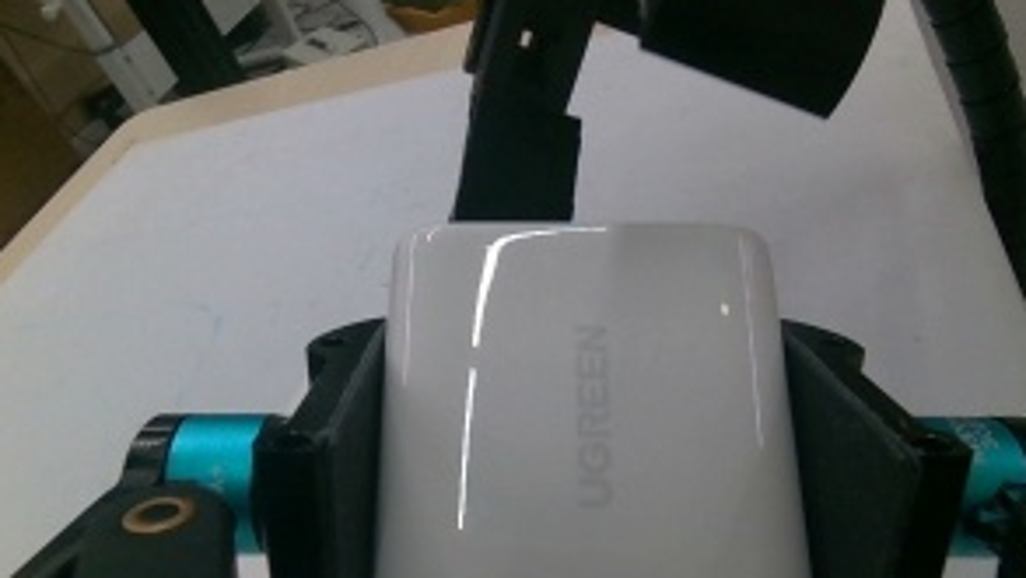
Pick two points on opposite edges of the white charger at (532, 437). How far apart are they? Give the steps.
True size ~ 4.1 cm
Opposite edges: (383, 437), (789, 437)
Size in the image = 789 - 383 = 406 px
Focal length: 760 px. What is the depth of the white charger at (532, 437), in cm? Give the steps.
Distance = focal length * true size / size in the image = 760 * 4.1 / 406 = 7.7 cm
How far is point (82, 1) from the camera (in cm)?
184.6
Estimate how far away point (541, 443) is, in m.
0.076
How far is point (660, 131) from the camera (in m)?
0.338
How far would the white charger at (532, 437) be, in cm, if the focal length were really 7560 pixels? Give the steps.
Distance = focal length * true size / size in the image = 7560 * 4.1 / 406 = 76.3 cm
